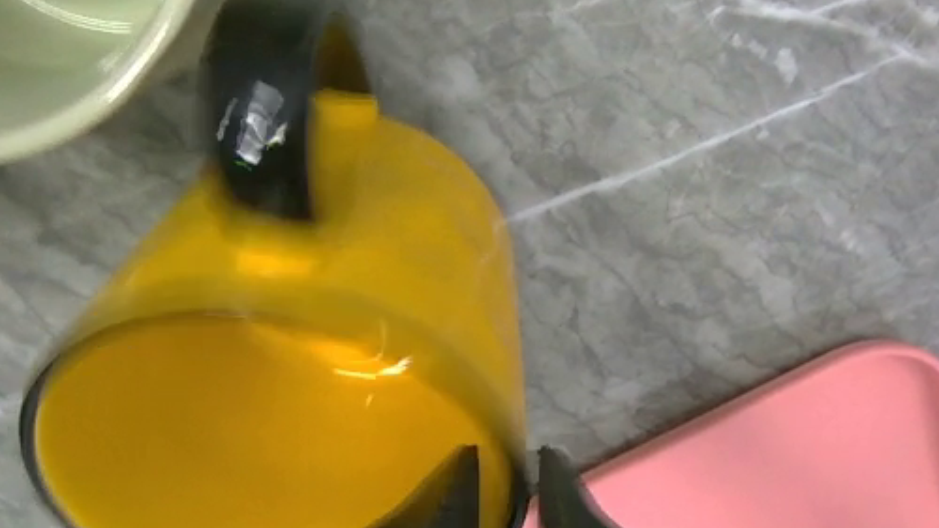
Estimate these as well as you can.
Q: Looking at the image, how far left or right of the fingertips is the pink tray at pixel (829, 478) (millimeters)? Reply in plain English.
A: Best guess: 115 millimeters to the right.
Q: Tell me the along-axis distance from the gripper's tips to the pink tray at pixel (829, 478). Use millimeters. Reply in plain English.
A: I'd say 64 millimeters.
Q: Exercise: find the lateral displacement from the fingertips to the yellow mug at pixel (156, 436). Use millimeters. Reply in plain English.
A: Estimate: 65 millimeters to the left.
